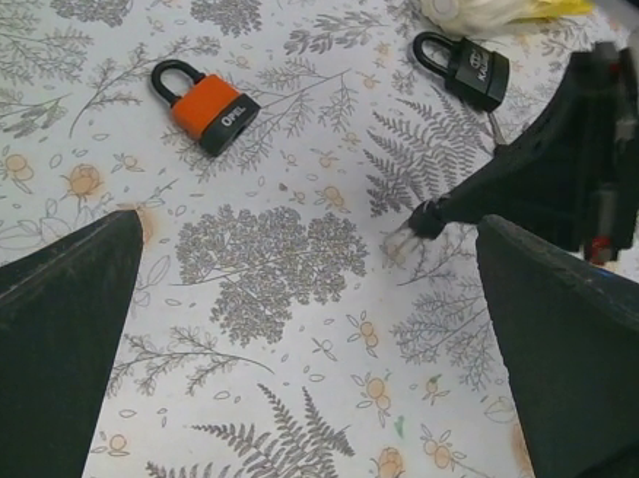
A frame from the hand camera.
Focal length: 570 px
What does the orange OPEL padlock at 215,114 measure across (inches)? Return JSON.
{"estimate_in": 1.6}

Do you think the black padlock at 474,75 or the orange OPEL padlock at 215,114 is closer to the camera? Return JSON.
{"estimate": "orange OPEL padlock"}

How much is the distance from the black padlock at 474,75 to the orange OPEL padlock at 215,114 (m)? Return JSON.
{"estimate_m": 0.237}

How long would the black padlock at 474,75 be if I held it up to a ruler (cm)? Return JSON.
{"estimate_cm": 8.6}

